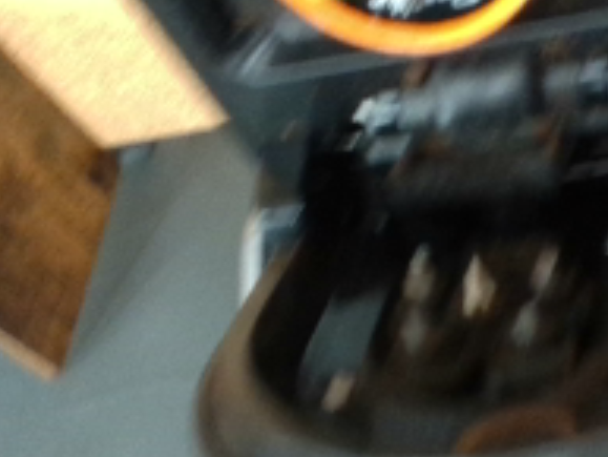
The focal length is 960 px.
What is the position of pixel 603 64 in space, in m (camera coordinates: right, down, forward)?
(0.058, -0.032, 0.184)

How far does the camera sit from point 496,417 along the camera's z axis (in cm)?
14.3

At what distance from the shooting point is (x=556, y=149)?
17.4 cm

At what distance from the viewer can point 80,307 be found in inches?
24.96

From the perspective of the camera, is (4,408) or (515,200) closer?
(515,200)

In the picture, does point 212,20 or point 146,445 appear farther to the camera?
point 146,445

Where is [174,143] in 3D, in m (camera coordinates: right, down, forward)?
(-0.087, -0.058, 0.671)

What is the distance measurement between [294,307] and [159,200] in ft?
1.543

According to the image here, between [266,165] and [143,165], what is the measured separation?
474 mm

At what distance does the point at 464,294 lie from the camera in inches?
6.48

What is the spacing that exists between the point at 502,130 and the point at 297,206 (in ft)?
0.154

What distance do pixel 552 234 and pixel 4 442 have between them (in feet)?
1.572

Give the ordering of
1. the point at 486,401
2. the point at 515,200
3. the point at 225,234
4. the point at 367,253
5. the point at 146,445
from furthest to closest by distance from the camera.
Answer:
1. the point at 225,234
2. the point at 146,445
3. the point at 367,253
4. the point at 515,200
5. the point at 486,401

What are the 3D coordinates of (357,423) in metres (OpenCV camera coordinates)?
(0.008, 0.031, 0.150)

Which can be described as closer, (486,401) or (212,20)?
(486,401)

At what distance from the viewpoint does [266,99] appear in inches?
8.14

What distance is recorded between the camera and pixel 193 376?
54.4 centimetres

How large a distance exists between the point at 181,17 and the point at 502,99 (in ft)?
0.209

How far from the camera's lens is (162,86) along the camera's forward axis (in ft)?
2.068

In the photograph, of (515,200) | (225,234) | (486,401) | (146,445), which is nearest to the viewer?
(486,401)

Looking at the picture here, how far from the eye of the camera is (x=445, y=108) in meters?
0.193

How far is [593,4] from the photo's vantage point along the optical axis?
0.578 ft

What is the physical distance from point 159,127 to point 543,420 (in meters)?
0.556
